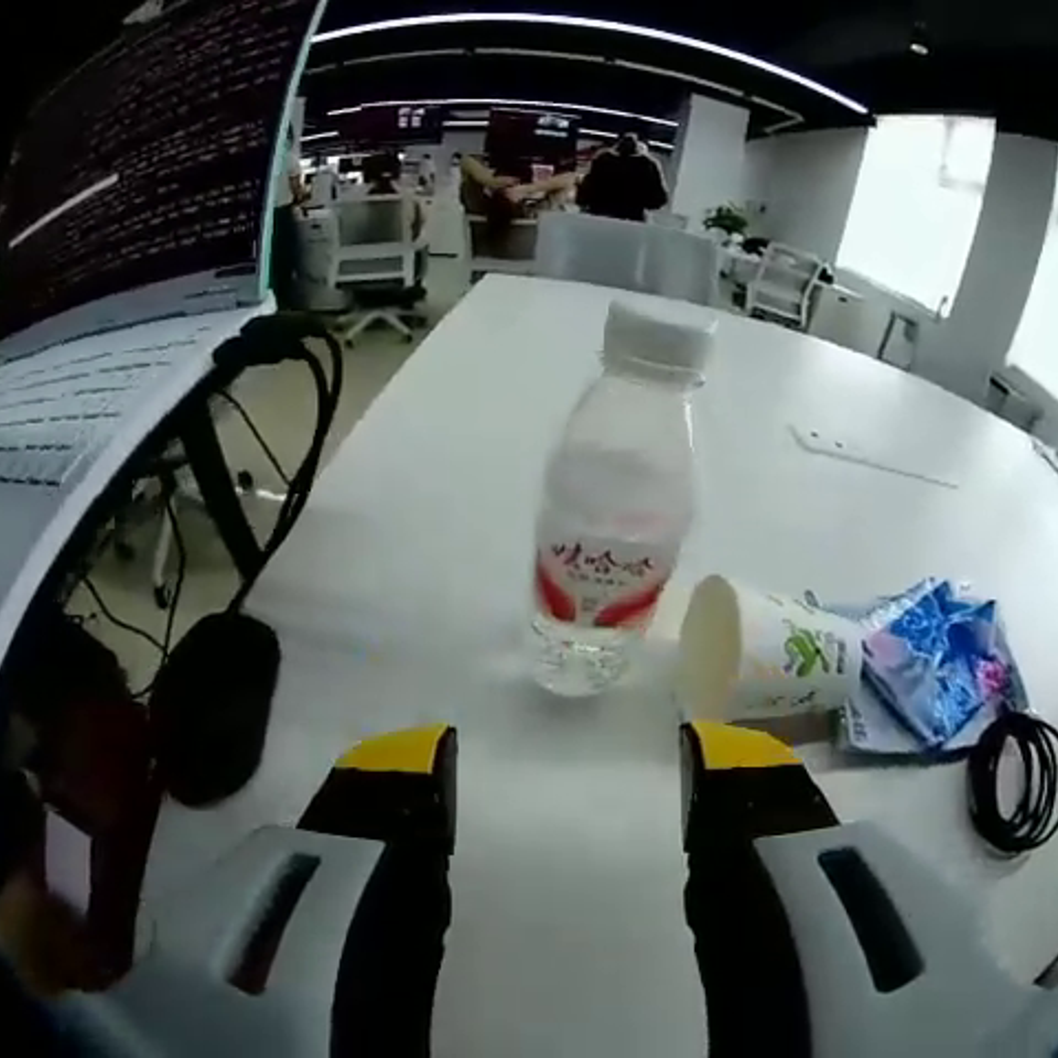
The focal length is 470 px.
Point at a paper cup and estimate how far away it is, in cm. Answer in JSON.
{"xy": [763, 655], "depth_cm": 17.6}
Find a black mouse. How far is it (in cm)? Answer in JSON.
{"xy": [210, 704], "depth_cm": 15.4}
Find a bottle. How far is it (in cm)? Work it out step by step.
Position in the image: (616, 505)
Edges: (544, 491), (692, 514)
Apparent span = sqrt((692 - 544)**2 + (514 - 491)**2) = 150 px
Real span ~ 4.7 cm
Depth = focal length * real span / apparent span = 470 * 4.7 / 150 = 14.7 cm
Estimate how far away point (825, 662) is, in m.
0.18
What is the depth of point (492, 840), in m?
0.16
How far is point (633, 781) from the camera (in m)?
0.19
